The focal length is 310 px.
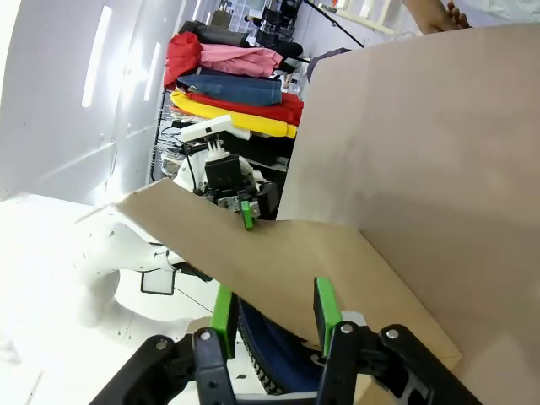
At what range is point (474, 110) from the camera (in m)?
0.216

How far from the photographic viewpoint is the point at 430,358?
82mm

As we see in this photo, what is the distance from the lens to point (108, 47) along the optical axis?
2804 mm

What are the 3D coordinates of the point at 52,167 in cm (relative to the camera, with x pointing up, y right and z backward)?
(38.6, -204.5, -235.9)

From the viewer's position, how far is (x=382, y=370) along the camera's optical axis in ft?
0.305

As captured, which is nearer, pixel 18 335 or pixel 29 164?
pixel 18 335

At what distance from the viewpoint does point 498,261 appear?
0.177m

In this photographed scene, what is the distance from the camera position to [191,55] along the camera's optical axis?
5.230 feet

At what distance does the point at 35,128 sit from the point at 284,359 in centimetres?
267.7

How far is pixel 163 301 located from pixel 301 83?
4084 millimetres

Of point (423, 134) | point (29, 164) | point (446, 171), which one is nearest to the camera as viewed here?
point (446, 171)

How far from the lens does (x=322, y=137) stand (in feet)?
1.985

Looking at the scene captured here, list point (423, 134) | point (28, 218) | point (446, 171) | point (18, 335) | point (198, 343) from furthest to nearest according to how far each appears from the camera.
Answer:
point (28, 218) > point (18, 335) > point (423, 134) > point (446, 171) > point (198, 343)

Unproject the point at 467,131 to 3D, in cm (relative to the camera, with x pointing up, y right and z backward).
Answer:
(6.8, 17.4, -22.4)

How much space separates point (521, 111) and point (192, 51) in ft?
5.808

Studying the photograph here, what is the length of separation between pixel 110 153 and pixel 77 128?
1144 mm

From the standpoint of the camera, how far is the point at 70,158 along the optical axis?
2.677 meters

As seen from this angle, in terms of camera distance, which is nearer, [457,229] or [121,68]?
[457,229]

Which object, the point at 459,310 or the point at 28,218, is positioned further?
the point at 28,218

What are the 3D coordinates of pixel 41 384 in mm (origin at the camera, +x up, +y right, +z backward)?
(-878, -1140, -1029)

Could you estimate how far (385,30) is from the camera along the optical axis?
1.818 m

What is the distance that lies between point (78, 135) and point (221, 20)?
5.094 meters

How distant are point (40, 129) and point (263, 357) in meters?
2.719
